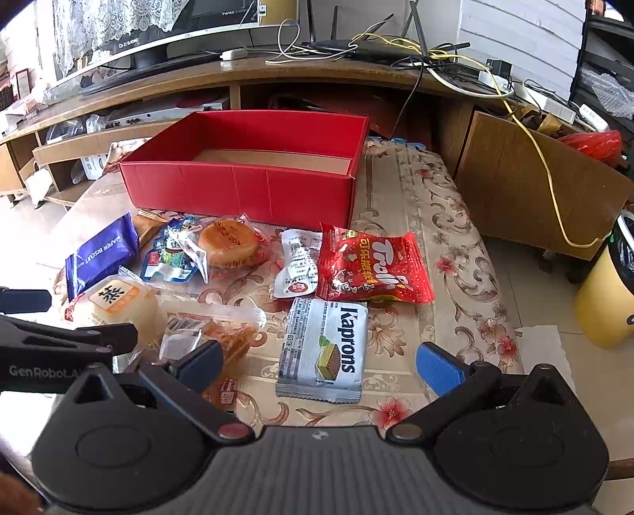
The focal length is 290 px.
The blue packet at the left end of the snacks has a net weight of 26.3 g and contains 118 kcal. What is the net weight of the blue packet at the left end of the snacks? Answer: The blue packet has a net weight of 26.3 g.
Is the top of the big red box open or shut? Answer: The top of the red box is open.
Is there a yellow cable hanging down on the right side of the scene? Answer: Yes, there is.
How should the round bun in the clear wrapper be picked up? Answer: Gently, without squashing it.
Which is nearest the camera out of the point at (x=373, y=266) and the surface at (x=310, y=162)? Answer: point at (x=373, y=266)
